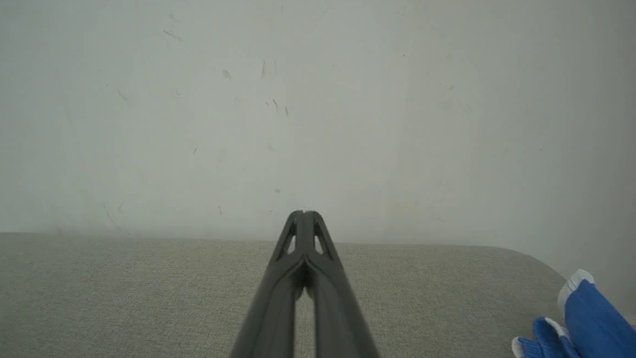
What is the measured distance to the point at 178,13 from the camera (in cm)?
41.0

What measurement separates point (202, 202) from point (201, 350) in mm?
356

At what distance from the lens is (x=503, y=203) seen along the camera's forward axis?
0.515m

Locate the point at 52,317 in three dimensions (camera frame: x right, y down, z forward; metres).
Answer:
(-0.295, 0.155, 0.271)

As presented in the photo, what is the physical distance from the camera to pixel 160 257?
1.259 ft

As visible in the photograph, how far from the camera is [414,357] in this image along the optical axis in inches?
9.77

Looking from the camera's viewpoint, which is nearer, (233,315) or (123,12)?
(233,315)

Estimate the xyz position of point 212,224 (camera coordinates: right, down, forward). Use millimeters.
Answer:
(-231, 100, 577)

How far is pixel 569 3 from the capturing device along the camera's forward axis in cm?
39.0

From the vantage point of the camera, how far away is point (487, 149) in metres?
0.480

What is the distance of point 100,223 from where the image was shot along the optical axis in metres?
0.599

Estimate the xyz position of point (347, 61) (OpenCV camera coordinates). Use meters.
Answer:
(0.046, -0.187, 0.434)

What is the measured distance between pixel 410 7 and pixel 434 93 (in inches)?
5.26

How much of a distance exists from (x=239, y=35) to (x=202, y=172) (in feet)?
0.856

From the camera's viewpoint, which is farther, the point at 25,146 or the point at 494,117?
the point at 25,146

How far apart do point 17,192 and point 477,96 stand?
99.6 cm

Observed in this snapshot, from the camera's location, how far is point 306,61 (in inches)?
17.12

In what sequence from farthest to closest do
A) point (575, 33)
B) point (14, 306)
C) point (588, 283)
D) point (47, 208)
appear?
point (47, 208) > point (575, 33) > point (14, 306) > point (588, 283)

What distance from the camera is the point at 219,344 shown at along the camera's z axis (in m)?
0.253

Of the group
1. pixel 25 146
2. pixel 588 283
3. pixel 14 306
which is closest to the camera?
pixel 588 283

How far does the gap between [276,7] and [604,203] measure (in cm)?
68.3

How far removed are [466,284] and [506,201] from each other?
0.253 metres

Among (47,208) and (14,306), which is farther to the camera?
(47,208)
